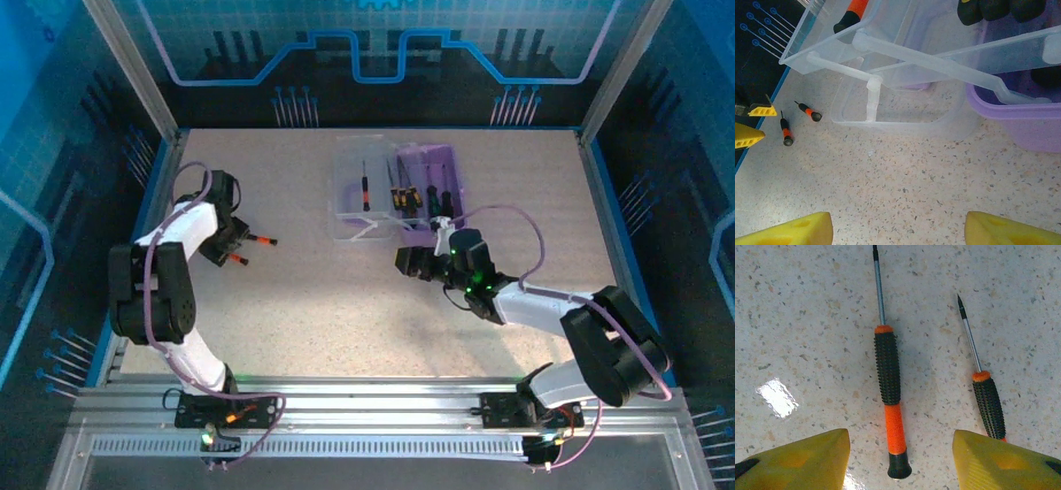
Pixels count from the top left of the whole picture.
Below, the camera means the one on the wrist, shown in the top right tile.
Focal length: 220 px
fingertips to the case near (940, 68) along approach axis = 0.05 m
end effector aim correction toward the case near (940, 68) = right 0.02 m, up 0.05 m
